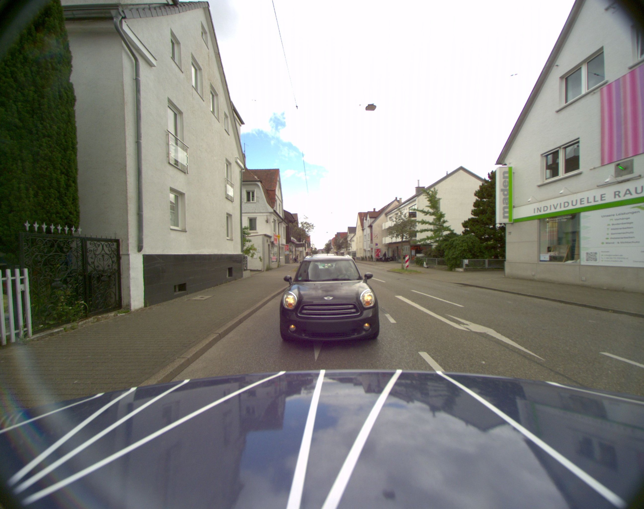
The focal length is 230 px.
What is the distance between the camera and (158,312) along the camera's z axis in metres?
6.41

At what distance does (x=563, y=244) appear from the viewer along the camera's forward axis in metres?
11.1

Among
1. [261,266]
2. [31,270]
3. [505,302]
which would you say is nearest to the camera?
[31,270]

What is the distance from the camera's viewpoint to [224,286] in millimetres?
11489

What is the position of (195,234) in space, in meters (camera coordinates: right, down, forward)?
(-5.05, -0.89, 8.93)

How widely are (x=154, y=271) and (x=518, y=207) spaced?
16.9 metres

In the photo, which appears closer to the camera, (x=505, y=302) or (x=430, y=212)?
(x=505, y=302)

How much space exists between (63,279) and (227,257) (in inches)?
281

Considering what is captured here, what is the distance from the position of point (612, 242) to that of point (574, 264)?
2.03m

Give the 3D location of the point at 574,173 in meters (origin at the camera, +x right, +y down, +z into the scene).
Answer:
(10.74, -3.54, 9.66)

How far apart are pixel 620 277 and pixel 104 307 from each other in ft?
53.3

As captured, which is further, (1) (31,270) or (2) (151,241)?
(2) (151,241)

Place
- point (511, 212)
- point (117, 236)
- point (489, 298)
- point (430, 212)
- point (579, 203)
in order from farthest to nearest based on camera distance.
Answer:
1. point (430, 212)
2. point (511, 212)
3. point (579, 203)
4. point (489, 298)
5. point (117, 236)

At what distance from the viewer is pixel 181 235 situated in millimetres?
8006

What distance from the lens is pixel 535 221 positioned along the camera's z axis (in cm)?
1125

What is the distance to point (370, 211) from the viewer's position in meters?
48.6

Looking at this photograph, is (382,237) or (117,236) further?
(382,237)

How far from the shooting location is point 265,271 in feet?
69.2

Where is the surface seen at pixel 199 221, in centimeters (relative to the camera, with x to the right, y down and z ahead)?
(-505, -143, 920)

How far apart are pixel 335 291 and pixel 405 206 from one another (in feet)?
113

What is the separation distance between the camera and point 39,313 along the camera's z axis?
4.19 m

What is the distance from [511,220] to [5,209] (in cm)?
1807

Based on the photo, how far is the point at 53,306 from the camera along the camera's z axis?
4493 millimetres
